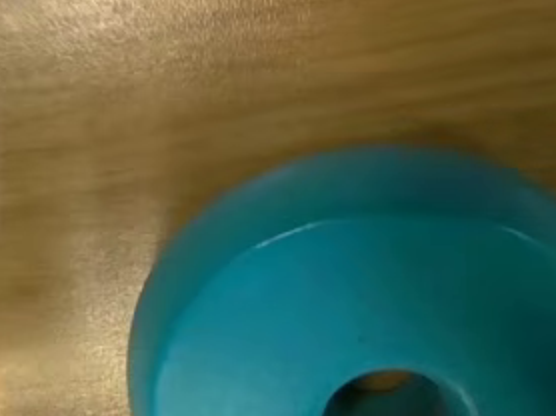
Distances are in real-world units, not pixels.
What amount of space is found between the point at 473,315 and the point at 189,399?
0.03 meters

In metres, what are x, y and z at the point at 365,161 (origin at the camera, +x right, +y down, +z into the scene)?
(0.010, -0.005, 0.089)

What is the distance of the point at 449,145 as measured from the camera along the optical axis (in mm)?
99

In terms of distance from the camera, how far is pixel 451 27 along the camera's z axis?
3.68 inches

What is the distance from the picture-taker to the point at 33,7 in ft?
0.30

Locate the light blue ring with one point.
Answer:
(245,391)

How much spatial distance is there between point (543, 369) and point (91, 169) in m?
0.06

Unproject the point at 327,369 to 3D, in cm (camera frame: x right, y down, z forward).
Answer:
(0.6, 1.8, 8.9)

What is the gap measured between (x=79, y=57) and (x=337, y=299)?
4.3cm

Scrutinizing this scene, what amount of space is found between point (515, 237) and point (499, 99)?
0.02 meters

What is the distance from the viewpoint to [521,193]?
0.09m

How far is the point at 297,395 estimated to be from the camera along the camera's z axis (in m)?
0.09

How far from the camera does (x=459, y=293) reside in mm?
85

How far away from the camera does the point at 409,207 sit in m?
0.08

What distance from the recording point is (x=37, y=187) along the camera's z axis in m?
0.10
